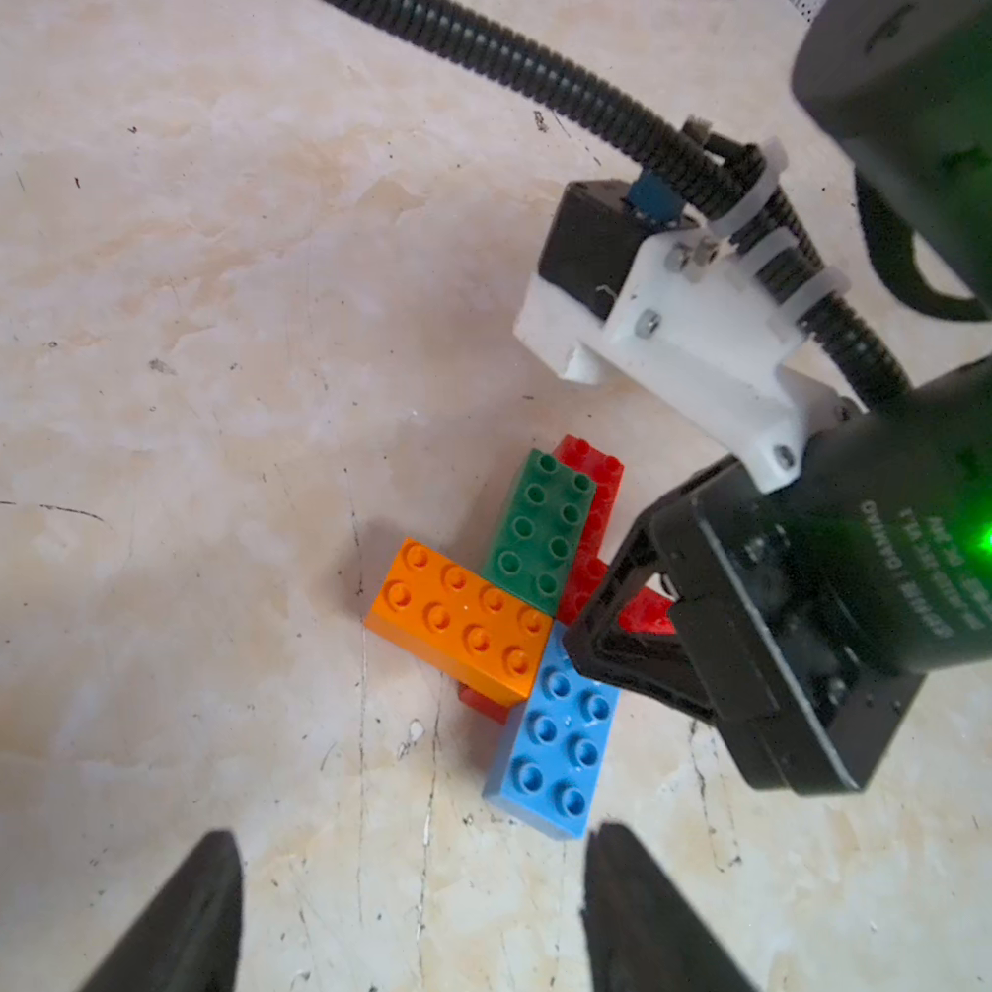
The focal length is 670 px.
left or right the blue brick seen at [543, 777] ... Right
left/right shift for the orange brick seen at [444, 616] ... Right 1.3 cm
the green brick seen at [536, 542] distance (gripper tips) ... 17.7 cm
